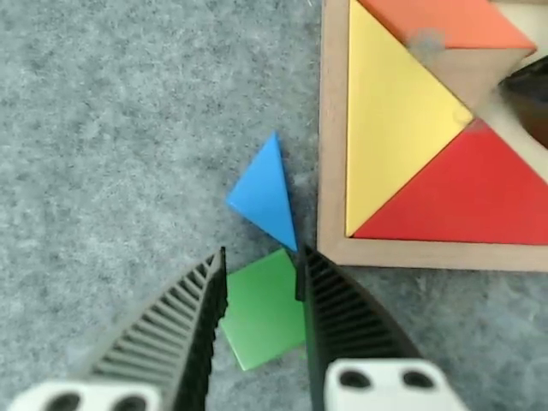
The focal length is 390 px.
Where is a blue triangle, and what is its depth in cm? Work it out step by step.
Pixel: (263, 193)
Opposite edges: (228, 203), (288, 191)
Size in the image = √((288 − 228)² + (203 − 191)²) = 61 px
Physical size ≈ 2.4 cm
Distance from the camera = focal length × physical size / size in the image = 390 × 2.4 / 61 = 15.3 cm
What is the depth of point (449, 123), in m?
0.153
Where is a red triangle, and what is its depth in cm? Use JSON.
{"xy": [462, 193], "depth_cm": 15.0}
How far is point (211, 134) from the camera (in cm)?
16.2
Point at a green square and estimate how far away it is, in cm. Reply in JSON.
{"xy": [261, 308], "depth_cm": 15.0}
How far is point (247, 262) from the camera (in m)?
0.158
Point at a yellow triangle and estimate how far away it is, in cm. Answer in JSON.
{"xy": [385, 119], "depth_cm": 15.4}
